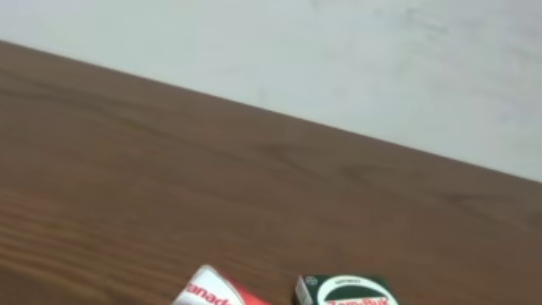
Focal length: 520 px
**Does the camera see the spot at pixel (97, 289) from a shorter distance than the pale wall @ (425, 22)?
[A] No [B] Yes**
B

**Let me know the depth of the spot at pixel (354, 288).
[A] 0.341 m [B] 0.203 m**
A

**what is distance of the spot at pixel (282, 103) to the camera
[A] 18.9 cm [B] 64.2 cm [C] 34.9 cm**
B

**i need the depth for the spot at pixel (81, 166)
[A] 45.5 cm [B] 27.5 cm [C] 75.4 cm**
A

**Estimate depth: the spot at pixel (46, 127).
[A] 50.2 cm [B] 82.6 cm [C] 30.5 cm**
A

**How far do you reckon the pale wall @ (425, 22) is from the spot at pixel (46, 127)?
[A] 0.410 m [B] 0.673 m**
A

